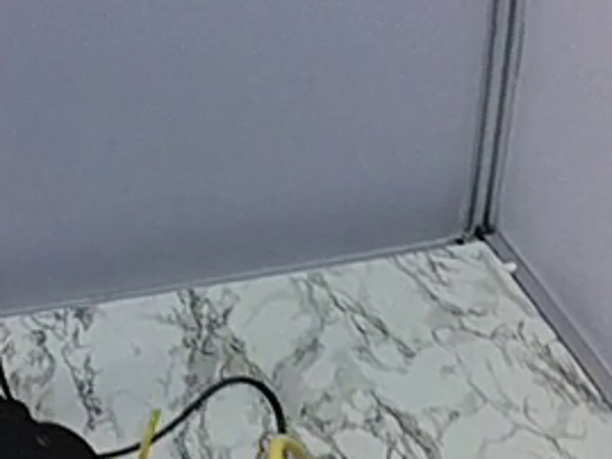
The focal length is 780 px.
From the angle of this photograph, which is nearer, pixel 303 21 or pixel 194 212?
pixel 303 21

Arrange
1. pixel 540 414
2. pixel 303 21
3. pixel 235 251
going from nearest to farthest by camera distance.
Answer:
pixel 540 414, pixel 303 21, pixel 235 251

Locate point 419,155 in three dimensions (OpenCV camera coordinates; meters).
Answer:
(0.135, -0.088, 0.926)

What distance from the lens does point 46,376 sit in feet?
2.409

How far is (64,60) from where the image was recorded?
74.9 centimetres

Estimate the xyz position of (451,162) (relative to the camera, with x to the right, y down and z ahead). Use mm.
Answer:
(177, -82, 945)

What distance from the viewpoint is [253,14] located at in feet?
2.553

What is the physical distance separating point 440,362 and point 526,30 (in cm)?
37.1

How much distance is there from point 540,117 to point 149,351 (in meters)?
0.482

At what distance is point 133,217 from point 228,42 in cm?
22.6

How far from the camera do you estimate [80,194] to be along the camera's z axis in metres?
0.832

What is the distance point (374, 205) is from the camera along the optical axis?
94.6cm

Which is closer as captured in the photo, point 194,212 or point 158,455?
point 158,455

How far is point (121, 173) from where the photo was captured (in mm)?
832

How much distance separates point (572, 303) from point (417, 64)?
0.312 m

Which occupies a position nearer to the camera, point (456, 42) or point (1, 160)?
point (1, 160)

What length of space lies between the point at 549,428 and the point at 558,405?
31mm

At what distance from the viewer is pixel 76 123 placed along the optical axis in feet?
2.585

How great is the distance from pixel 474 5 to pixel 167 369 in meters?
0.511

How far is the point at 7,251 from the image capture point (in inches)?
33.14

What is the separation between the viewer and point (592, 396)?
71.2 cm

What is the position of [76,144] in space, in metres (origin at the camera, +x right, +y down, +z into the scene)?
(-0.241, -0.090, 0.799)

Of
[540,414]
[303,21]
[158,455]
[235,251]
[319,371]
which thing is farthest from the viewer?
[235,251]
